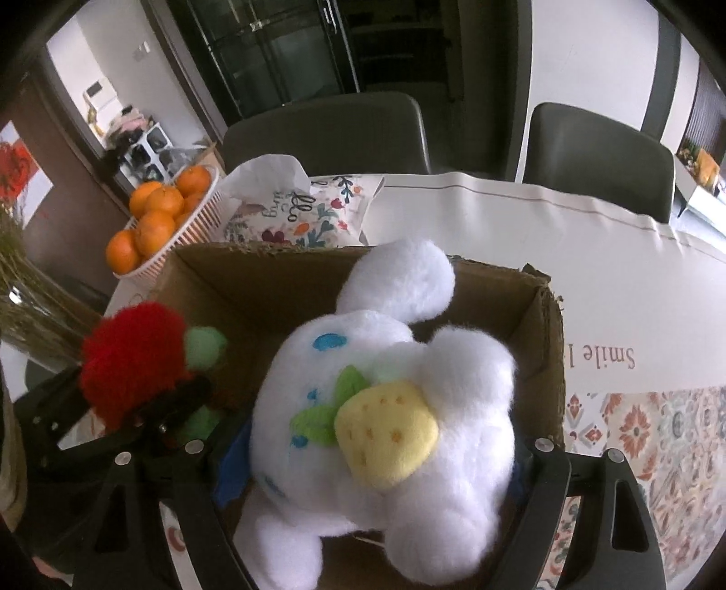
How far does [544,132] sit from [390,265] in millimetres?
421

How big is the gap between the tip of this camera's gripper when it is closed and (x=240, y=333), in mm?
176

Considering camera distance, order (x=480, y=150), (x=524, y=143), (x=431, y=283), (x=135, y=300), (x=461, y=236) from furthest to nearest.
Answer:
(x=480, y=150) > (x=524, y=143) > (x=135, y=300) > (x=461, y=236) > (x=431, y=283)

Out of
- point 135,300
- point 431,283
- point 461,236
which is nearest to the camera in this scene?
point 431,283

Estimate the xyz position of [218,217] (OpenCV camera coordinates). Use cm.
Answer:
(-24.2, -15.5, 39.3)

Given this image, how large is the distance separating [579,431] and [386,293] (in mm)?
243

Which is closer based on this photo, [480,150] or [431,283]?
[431,283]

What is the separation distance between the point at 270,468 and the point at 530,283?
0.12 m

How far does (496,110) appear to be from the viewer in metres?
0.99

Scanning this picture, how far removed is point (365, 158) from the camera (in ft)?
1.24

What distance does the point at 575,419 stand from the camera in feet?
0.64

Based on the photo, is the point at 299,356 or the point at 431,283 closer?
the point at 299,356

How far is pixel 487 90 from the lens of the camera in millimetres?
917

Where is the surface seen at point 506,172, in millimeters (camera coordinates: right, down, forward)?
(663, -668, 1097)

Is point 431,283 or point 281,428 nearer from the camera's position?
point 281,428

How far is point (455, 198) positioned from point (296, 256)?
0.28 m

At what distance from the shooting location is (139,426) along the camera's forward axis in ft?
0.28

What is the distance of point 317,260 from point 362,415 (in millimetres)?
91

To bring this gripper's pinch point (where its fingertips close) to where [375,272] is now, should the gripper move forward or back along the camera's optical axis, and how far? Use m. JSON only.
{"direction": "back", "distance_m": 0.024}

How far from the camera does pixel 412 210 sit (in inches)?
13.48

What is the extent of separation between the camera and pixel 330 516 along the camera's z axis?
0.227ft

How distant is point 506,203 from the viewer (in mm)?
325

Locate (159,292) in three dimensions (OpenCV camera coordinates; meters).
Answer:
(-0.147, -0.015, 0.158)

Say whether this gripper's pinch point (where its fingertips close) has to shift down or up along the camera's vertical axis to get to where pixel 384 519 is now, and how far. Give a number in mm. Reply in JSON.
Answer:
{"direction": "down", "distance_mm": 18}

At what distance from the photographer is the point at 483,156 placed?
1.28 m

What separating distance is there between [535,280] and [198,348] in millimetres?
158

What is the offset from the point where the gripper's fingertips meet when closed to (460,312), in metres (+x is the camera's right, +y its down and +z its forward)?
(0.046, -0.036, 0.006)
